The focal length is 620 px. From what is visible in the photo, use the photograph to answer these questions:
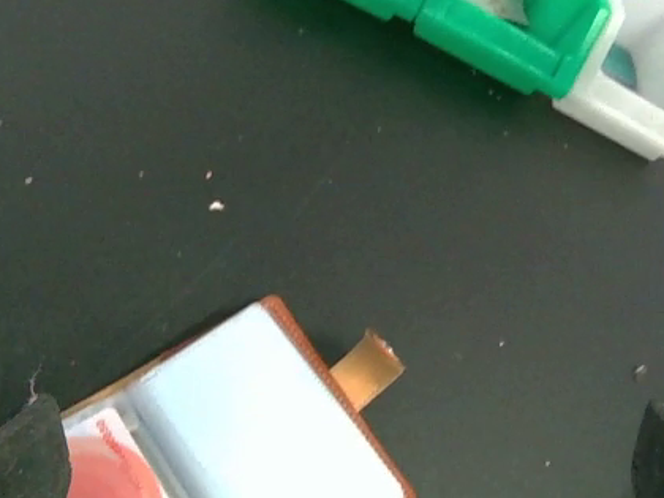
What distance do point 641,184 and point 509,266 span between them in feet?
0.58

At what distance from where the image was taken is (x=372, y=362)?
0.26m

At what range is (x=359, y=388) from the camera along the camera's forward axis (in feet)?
0.87

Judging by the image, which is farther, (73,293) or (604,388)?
(604,388)

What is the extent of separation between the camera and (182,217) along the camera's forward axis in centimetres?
28.0

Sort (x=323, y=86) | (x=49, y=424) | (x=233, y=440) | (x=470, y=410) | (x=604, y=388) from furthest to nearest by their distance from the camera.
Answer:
(x=323, y=86), (x=604, y=388), (x=470, y=410), (x=233, y=440), (x=49, y=424)

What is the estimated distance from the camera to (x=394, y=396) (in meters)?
0.28

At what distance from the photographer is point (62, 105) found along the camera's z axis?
284mm

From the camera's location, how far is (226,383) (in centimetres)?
23.2

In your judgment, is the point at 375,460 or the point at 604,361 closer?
the point at 375,460

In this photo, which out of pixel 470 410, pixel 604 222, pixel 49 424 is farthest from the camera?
pixel 604 222

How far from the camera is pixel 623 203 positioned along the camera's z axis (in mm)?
431

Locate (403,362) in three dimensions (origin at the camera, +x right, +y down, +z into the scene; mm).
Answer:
(33, 52, 287)

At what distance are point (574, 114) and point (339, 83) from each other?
194 mm

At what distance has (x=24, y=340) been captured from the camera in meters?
0.23

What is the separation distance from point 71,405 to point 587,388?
0.25 m

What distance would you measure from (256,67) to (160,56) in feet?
0.18

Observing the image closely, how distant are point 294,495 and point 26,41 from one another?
0.789 feet

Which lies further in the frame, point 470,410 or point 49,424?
point 470,410

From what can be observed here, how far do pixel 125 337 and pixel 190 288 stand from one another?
0.112ft

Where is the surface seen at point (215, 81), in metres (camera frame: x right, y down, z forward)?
(-0.062, -0.090, 0.331)

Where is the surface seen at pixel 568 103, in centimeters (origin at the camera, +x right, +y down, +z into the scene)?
(17.1, -10.5, 44.0)

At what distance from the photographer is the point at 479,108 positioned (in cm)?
41.7
